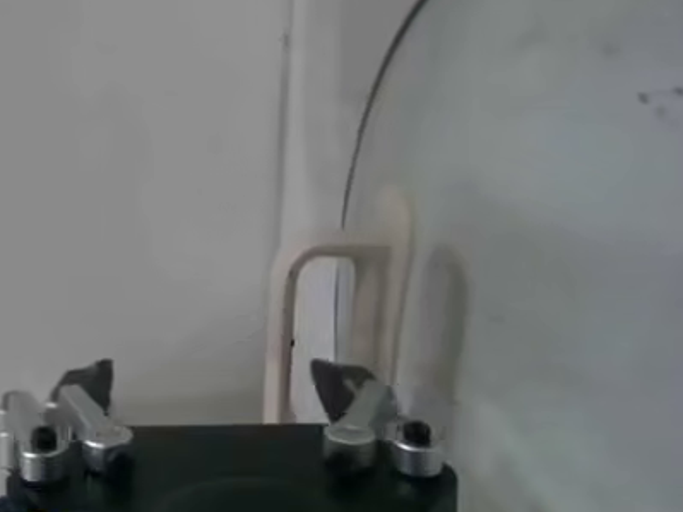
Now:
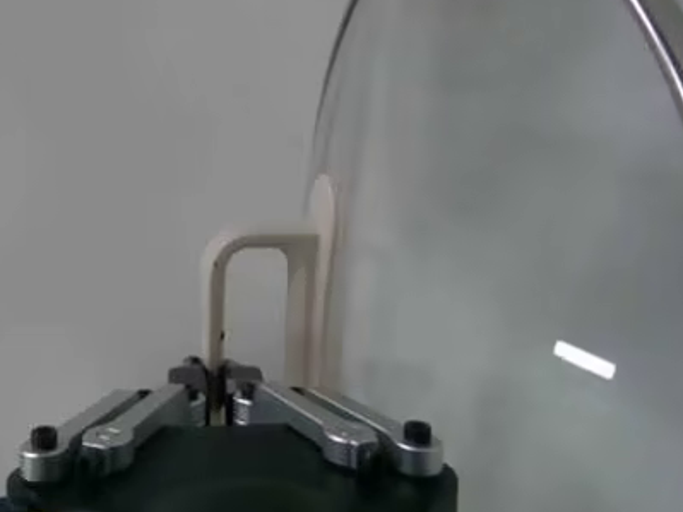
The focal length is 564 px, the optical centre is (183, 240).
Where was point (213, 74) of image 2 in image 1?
[139, 84]
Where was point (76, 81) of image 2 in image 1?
[2, 95]
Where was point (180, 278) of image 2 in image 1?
[119, 287]
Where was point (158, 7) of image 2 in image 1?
[80, 19]
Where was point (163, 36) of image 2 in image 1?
[87, 48]
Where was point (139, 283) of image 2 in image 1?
[78, 294]
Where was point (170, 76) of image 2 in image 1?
[97, 87]
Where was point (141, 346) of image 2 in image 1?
[84, 356]
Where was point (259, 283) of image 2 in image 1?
[197, 288]
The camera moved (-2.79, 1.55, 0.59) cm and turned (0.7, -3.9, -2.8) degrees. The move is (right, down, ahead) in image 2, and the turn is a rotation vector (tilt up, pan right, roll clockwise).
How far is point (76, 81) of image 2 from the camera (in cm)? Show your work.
In image 1: (2, 95)
Lens distortion: small
With the camera's turn undone = (2, 95) rotated by (-0.7, 3.9, 2.8) degrees = (51, 97)
Shift in x = 51 - 76 = -25 px
Pixels from centre = 51 - 183 = -132 px
Depth = (focal length * move right - pixels from centre * move ahead) / shift = (564 * (-2.79) - (-132) * 0.59) / (-25) = (-1573.56 - (-77.88)) / (-25) = -1495.68 / (-25) = 59.8 cm
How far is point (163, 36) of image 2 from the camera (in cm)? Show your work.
In image 1: (87, 48)
Lens distortion: small
With the camera's turn undone = (87, 48) rotated by (-0.7, 3.9, 2.8) degrees = (136, 54)
Shift in x = 136 - 163 = -27 px
Pixels from centre = 136 - 183 = -47 px
Depth = (focal length * move right - pixels from centre * move ahead) / shift = (564 * (-2.79) - (-47) * 0.59) / (-27) = (-1573.56 - (-27.73)) / (-27) = -1545.83 / (-27) = 57.3 cm
